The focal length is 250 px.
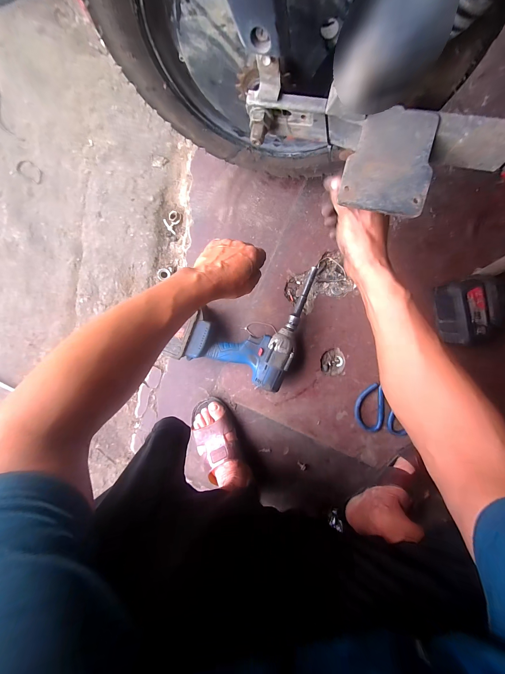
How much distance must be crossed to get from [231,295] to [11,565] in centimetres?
28.3

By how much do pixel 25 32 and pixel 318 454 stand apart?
118.6 cm

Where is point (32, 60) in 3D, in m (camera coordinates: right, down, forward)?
(-0.521, -0.655, 0.595)

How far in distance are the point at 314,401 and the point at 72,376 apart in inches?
17.58

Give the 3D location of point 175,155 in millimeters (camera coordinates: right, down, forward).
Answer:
(-160, -379, 524)

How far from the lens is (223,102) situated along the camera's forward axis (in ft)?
1.090

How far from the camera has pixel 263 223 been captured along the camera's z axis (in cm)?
50.2

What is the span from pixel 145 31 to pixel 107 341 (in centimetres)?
32.6

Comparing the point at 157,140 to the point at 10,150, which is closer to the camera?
the point at 157,140

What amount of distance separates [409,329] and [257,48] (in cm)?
28.8

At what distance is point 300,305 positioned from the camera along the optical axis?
487mm

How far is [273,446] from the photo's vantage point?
1.777ft

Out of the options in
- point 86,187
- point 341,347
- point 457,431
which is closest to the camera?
point 457,431

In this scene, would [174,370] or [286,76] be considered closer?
[286,76]

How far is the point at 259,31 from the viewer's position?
0.199 m

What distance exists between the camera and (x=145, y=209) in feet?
1.771

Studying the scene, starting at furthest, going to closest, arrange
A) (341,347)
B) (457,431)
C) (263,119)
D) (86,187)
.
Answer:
(86,187), (341,347), (263,119), (457,431)

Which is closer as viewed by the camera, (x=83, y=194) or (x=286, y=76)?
(x=286, y=76)

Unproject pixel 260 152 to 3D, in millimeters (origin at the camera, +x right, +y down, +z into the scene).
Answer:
(13, -301, 410)

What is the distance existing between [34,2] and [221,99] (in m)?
0.732

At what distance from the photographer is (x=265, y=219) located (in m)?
0.502

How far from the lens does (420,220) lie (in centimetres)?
49.0

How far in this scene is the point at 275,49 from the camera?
203mm
